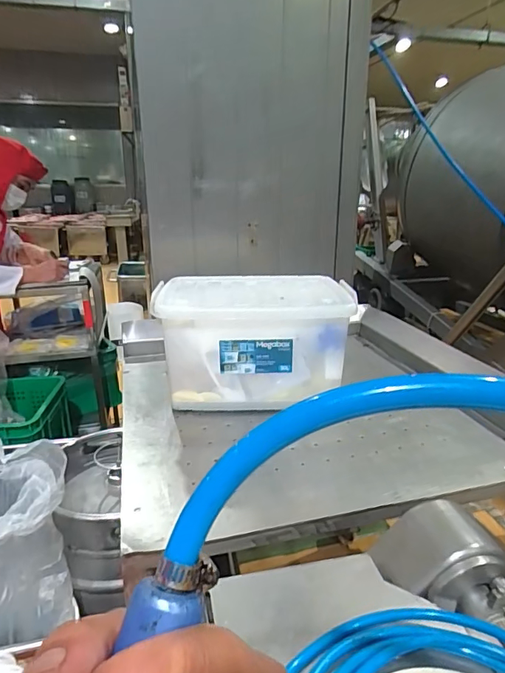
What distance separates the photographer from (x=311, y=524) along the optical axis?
0.709 meters

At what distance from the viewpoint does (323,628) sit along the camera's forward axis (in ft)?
1.663

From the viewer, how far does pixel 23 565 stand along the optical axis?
0.837m

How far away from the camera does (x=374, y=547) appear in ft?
2.107

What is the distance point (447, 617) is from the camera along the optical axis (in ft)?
1.670

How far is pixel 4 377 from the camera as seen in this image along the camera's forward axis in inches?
58.05

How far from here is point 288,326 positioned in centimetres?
93.9

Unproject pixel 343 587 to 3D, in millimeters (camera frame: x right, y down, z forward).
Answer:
(113, 310, 555)

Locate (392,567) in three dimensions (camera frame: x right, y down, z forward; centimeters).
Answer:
(19.0, 31.3, 60.9)

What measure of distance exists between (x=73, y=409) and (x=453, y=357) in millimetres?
1362

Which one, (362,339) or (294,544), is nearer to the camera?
(294,544)

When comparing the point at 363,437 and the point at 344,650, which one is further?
the point at 363,437

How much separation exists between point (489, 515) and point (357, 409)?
1396 mm

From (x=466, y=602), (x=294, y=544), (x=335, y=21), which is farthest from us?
(x=335, y=21)

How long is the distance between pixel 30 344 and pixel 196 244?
2.310 ft

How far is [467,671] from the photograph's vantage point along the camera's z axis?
0.470 meters

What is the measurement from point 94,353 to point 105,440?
1.431 ft

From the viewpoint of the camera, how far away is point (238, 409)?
1.018 metres

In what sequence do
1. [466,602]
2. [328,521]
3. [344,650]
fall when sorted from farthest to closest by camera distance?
[328,521], [466,602], [344,650]

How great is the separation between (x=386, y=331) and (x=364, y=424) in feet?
1.683

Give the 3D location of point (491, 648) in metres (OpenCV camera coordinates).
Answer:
(0.249, 0.325, 0.466)

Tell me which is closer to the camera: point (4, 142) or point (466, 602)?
point (466, 602)

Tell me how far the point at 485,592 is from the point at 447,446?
0.387 meters
